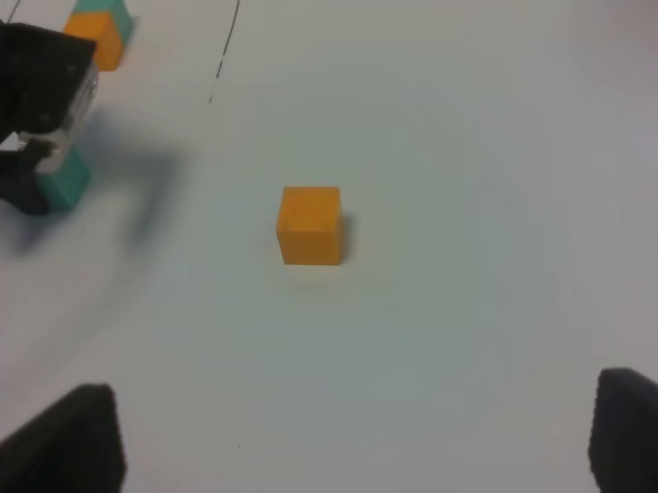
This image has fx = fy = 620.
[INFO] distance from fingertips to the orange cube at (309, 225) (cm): 29
